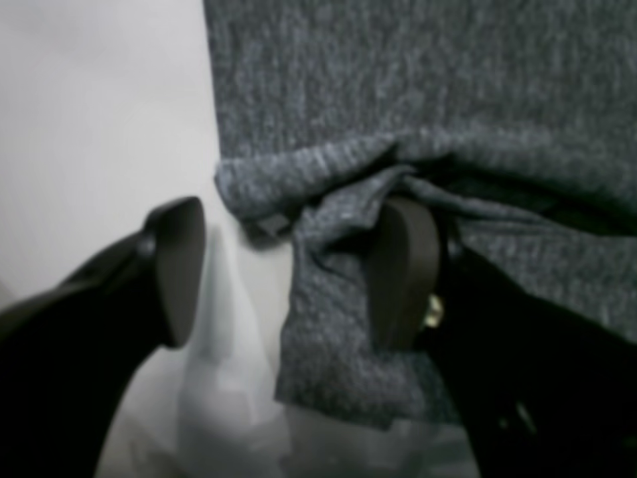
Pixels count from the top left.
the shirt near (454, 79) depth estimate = 10.7 cm.
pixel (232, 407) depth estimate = 14.2 cm.
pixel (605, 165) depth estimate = 10.1 cm.
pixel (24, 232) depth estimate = 13.5 cm.
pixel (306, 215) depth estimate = 10.9 cm.
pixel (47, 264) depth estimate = 13.7 cm.
